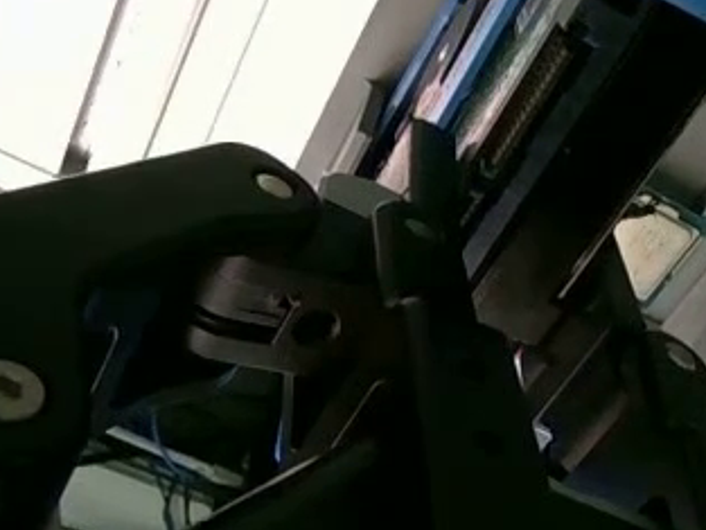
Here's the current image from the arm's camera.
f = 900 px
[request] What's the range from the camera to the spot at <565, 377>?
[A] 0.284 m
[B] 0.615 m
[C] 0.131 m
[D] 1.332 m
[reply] C
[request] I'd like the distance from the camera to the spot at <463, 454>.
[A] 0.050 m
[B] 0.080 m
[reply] B
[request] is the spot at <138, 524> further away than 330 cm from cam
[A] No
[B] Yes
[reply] A
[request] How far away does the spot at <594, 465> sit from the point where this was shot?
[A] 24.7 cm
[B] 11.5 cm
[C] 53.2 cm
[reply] B
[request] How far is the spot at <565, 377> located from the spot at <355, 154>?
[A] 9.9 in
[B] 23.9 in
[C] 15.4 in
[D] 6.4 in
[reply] D
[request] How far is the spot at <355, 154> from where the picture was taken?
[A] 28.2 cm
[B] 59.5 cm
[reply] A
